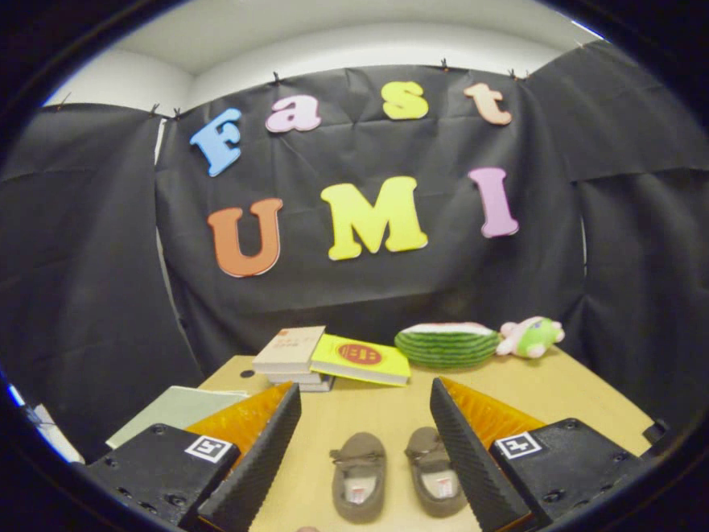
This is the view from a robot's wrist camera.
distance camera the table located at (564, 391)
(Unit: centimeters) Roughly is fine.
38 cm.
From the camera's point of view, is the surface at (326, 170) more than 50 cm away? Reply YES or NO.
YES.
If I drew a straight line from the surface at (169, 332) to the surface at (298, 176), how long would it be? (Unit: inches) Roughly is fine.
37 in.
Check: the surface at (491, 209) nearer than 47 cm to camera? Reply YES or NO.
NO.
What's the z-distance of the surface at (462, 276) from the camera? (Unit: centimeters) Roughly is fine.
92 cm.
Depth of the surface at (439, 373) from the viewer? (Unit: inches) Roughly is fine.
25 in.
